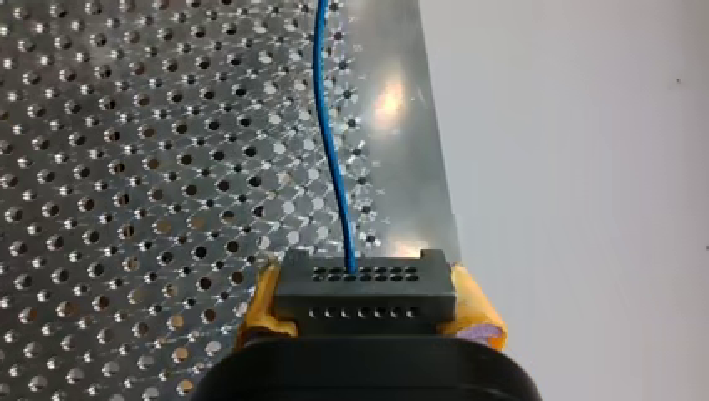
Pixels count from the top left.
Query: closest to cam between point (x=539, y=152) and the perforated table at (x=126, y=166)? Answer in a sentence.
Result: Checking point (x=539, y=152) against the perforated table at (x=126, y=166), the one with less depth is the perforated table at (x=126, y=166).
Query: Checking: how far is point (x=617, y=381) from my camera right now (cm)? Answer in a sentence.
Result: In this image, the depth of point (x=617, y=381) is roughly 39.4cm.
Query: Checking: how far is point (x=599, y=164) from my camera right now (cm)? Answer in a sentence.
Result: Point (x=599, y=164) is at a depth of 39.1cm.
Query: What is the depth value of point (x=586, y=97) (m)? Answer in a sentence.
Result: From where the picture was taken, point (x=586, y=97) is about 0.389m away.
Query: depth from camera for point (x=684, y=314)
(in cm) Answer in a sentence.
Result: Point (x=684, y=314) sits 40.6cm from the camera.
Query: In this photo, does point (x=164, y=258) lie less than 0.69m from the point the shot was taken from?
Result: Yes
